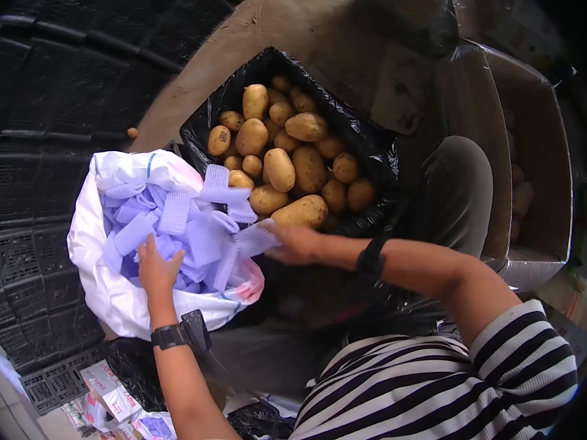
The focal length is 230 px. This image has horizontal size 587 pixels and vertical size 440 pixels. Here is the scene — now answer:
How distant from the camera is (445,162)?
0.948ft

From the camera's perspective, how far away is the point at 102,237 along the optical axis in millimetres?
353

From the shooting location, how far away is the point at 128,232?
1.290 ft

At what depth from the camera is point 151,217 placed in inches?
16.58

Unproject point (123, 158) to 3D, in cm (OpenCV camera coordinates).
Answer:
(-35.4, -13.5, 36.2)

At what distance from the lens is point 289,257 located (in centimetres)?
36.5

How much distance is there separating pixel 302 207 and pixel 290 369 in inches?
13.03

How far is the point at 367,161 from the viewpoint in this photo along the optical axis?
0.42 m

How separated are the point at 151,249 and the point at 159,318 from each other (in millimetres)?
141

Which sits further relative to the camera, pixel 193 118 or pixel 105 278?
pixel 193 118

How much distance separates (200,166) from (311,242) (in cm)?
36.8

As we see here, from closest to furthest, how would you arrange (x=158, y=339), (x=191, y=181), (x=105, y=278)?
(x=158, y=339) < (x=105, y=278) < (x=191, y=181)

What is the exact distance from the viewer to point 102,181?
14.10 inches

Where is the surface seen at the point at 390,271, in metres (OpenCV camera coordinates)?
(0.127, 0.066, 0.269)

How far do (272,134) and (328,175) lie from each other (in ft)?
0.58

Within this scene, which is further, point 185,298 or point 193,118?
point 193,118

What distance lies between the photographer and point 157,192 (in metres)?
0.44

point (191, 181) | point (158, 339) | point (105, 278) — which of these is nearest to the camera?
point (158, 339)

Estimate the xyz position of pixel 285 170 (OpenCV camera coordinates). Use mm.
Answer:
(-16, -107, 483)

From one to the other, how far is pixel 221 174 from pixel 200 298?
29.3 cm

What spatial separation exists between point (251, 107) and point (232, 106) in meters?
0.07

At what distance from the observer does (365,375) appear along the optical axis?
0.20 m
